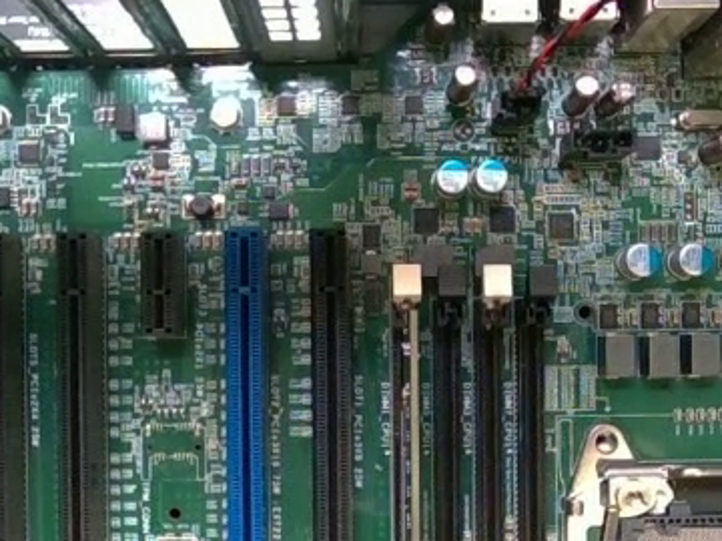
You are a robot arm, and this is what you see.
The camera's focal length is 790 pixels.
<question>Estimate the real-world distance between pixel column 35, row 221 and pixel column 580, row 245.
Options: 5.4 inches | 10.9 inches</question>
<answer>5.4 inches</answer>
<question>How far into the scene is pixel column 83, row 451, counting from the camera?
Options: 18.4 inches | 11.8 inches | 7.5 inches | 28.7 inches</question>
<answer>7.5 inches</answer>
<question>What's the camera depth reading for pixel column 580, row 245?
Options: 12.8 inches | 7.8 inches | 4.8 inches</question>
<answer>7.8 inches</answer>
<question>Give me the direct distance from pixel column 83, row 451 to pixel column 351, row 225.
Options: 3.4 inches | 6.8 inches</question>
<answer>3.4 inches</answer>
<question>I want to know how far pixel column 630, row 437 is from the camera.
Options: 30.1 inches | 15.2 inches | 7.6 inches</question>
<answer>7.6 inches</answer>
